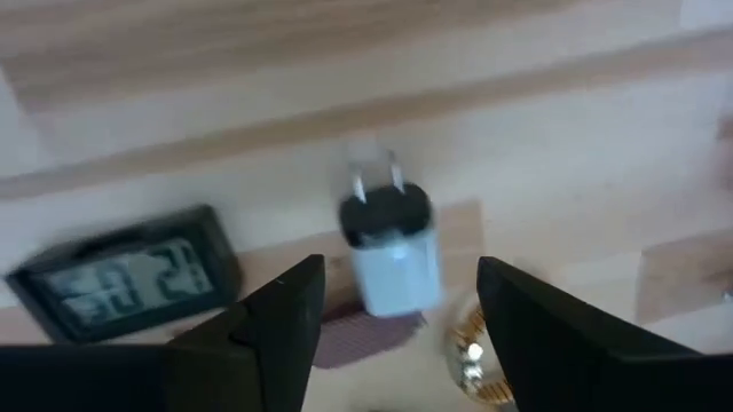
To grasp the flat black digital clock, the gripper must open about 1.4 inches.
